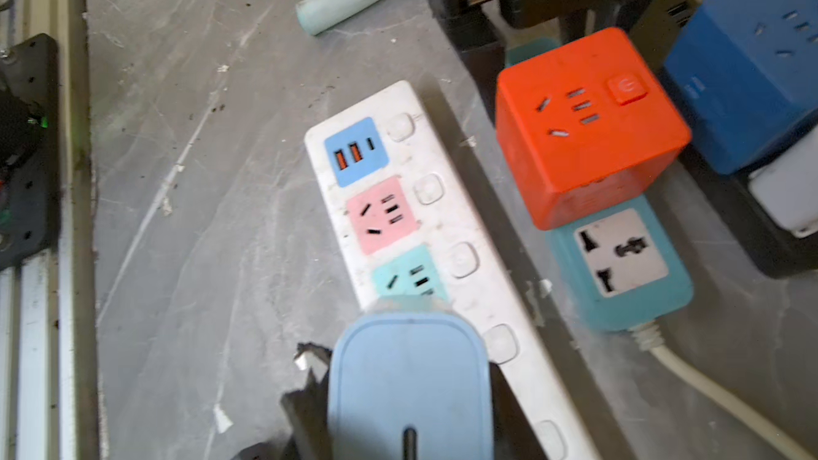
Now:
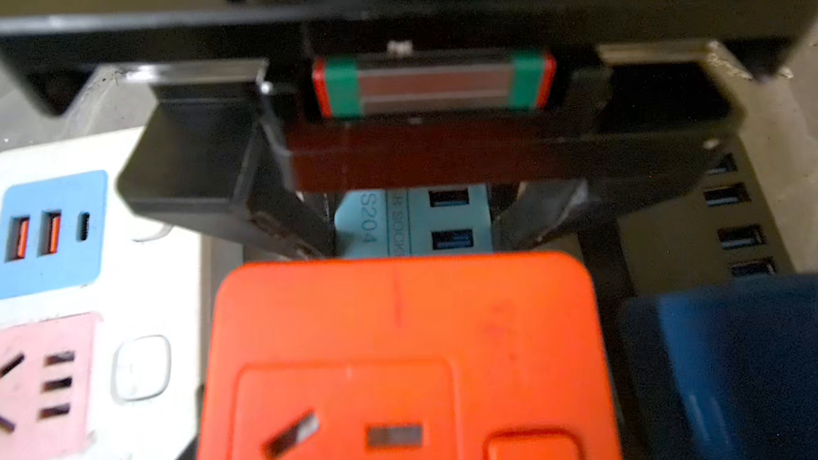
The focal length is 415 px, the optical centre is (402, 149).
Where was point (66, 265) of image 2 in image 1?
[370, 162]
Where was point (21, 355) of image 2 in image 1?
[368, 204]
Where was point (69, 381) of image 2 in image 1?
[397, 205]
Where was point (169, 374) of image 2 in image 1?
[443, 188]
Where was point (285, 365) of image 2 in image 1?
[532, 87]
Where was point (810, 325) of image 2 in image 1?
[701, 19]
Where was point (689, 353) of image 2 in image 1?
[678, 70]
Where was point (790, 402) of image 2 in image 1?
[707, 51]
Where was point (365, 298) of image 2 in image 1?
[550, 62]
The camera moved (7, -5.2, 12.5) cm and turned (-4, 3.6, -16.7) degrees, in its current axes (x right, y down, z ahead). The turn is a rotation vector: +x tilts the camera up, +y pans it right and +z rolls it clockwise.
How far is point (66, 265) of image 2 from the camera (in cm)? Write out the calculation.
Match in image 1: (370, 162)
Lens distortion: small
With the camera's turn undone = (370, 162) rotated by (4, -3.6, 16.7) degrees = (346, 120)
Shift in x = 346 - 66 = 280 px
Pixels from centre = 346 - 402 = -56 px
Depth = (focal length · move right - pixels from centre · move ahead) / shift = (415 · 7 - (-56) · 12.5) / 280 = (2905 - (-700)) / 280 = 3605 / 280 = 12.9 cm
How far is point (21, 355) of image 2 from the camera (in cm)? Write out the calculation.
Match in image 1: (368, 204)
Lens distortion: small, but non-square pixels can throw off triangulation
Depth ≈ 12.0 cm
